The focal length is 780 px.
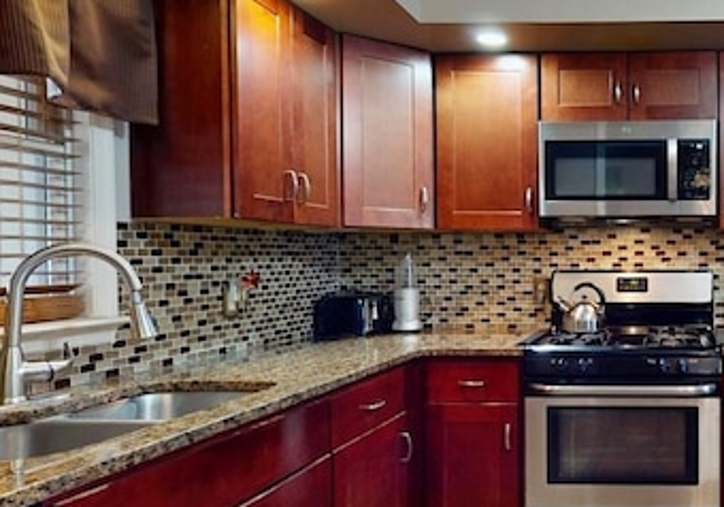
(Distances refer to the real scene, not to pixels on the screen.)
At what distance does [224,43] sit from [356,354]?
3.68ft

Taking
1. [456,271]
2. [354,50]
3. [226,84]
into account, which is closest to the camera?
[226,84]

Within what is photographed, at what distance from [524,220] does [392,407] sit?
1021 mm

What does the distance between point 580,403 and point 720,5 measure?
154 centimetres

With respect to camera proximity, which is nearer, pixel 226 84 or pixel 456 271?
pixel 226 84

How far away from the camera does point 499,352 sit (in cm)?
293

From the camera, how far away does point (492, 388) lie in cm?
295

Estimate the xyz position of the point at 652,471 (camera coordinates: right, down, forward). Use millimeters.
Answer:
(1087, 820, 2799)

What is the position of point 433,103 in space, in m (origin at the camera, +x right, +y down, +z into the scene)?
(0.31, -0.64, 3.31)

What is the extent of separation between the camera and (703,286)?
327cm

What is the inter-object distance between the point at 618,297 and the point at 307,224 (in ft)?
4.84

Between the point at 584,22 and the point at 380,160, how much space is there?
0.94m

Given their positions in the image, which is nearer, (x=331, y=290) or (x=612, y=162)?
(x=612, y=162)

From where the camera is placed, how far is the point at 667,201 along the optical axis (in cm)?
304

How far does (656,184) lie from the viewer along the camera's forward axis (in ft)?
9.99

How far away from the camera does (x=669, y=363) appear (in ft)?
9.06

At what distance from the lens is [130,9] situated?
2266 mm

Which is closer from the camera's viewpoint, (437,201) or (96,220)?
(96,220)

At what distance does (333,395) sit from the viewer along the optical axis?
2.29 m

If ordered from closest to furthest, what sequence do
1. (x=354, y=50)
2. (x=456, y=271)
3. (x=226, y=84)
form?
(x=226, y=84) → (x=354, y=50) → (x=456, y=271)

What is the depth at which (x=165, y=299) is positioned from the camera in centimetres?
259

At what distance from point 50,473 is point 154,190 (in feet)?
3.94

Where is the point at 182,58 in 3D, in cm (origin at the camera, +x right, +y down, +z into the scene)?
(-50, -56, 237)
